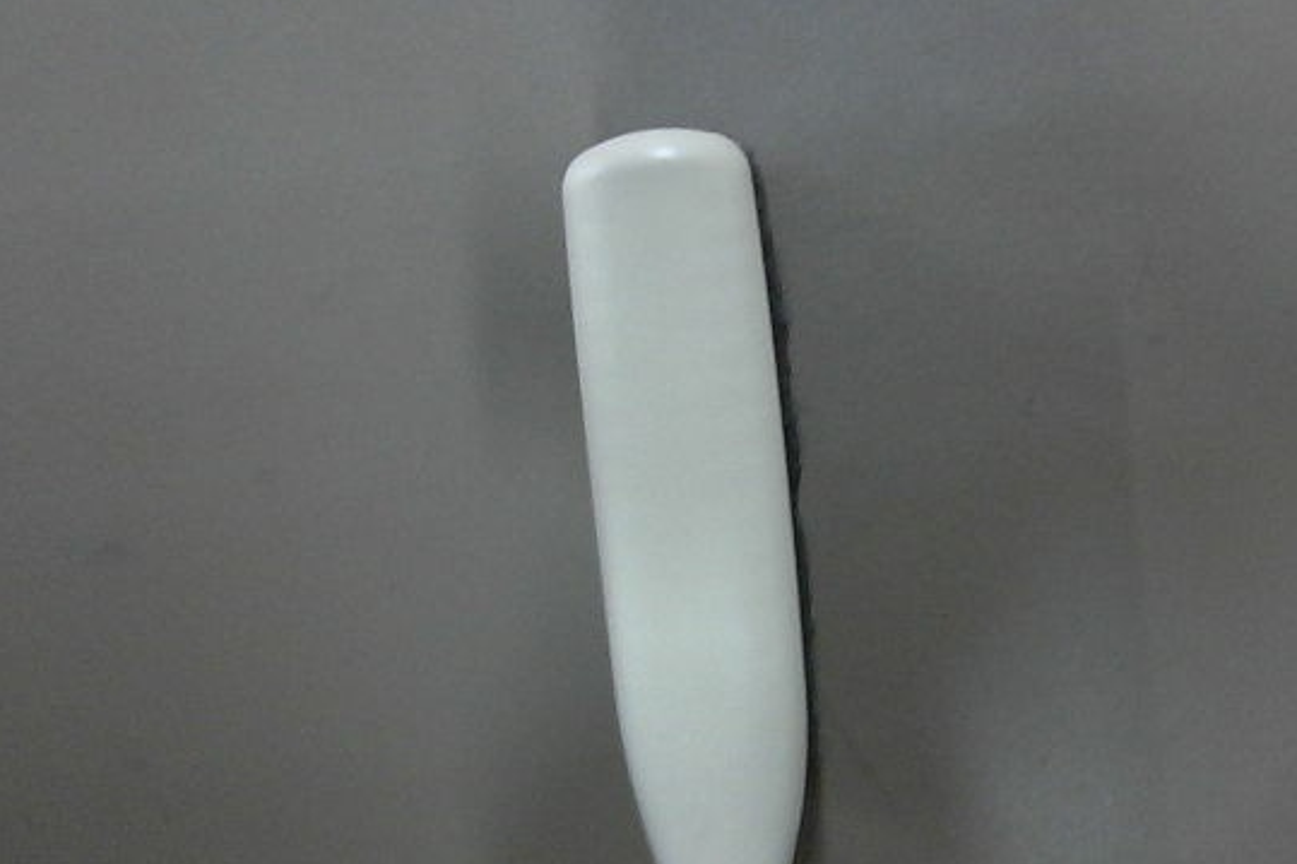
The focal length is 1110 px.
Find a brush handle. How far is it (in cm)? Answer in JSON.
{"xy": [670, 290], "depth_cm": 22.2}
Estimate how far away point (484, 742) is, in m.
0.29
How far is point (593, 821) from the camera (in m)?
0.28
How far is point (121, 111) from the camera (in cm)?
29.0
